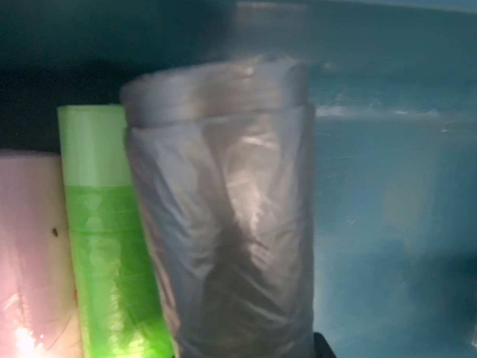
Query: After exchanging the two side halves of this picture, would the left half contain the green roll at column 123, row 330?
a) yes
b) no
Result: b) no
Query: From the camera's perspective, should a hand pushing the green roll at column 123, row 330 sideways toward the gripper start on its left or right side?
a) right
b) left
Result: b) left
